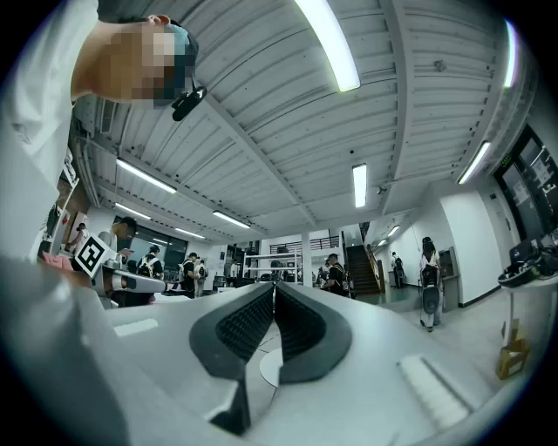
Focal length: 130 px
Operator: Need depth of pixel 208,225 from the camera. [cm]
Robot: approx. 475.1 centimeters
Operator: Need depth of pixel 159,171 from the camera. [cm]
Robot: approx. 210.5 centimeters
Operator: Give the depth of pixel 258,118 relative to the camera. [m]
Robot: approx. 1.419 meters
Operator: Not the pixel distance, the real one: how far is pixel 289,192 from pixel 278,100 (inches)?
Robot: approx. 63.2 inches
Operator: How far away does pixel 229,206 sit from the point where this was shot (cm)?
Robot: approx. 340.8 centimeters
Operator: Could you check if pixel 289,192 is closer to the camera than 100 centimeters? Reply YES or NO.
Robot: NO
